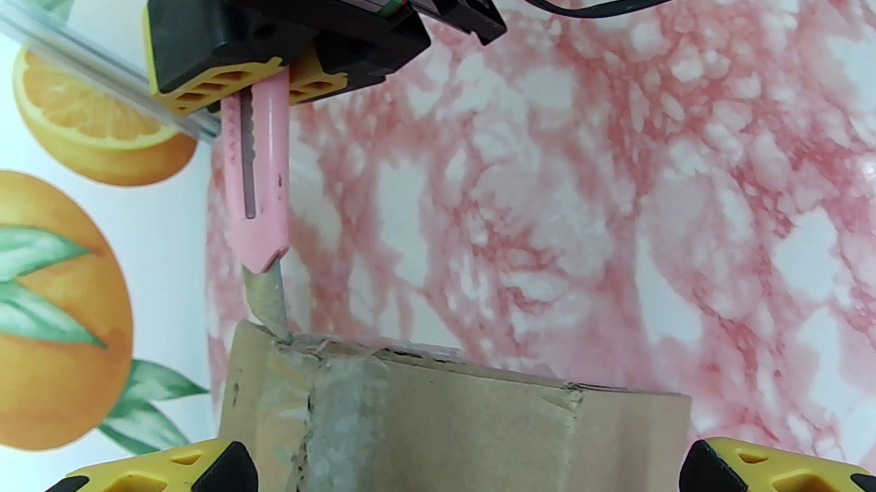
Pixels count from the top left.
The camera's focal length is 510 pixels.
What advance is still needed to bring the fingertips level with the pink utility knife? Roughly is fine. Answer: 0.07 m
how far is the pink utility knife off the gripper line vertically in the hand cam
Roughly is fine. Answer: Up: 0.03 m
Is the pink utility knife leftward or rightward of the gripper? Answer: Left
